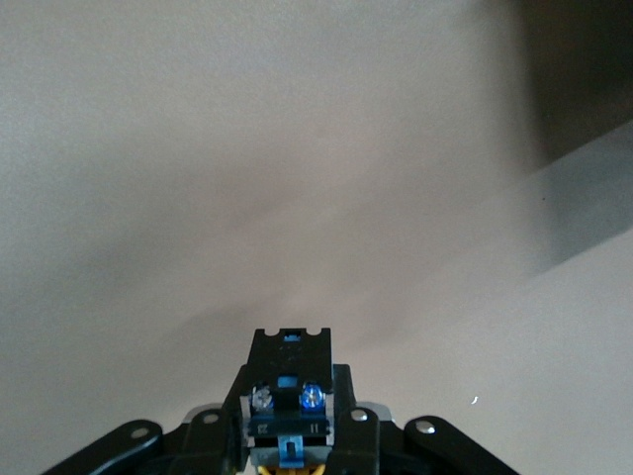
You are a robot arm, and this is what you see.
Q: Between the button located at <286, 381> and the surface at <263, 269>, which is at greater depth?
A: The surface at <263, 269>
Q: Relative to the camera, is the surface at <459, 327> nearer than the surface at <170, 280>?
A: No
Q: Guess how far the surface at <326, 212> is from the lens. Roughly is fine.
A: About 0.20 m
